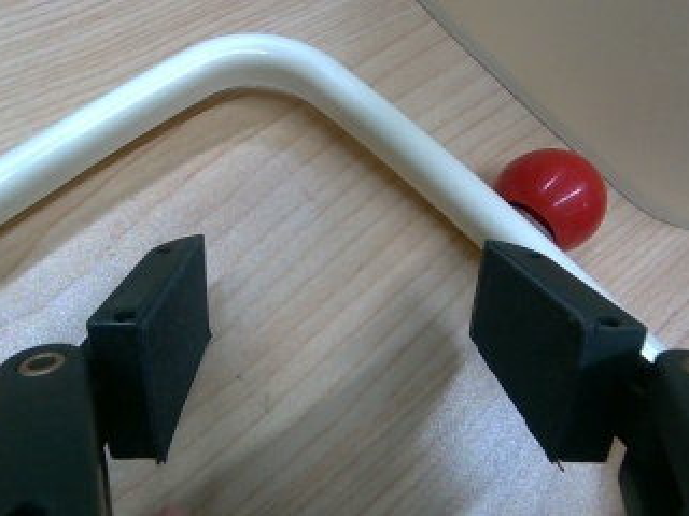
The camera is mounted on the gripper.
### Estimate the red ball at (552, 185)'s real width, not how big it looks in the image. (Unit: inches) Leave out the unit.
0.9

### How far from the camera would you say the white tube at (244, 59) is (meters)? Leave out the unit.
0.113

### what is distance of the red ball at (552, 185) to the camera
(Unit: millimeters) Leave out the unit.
105

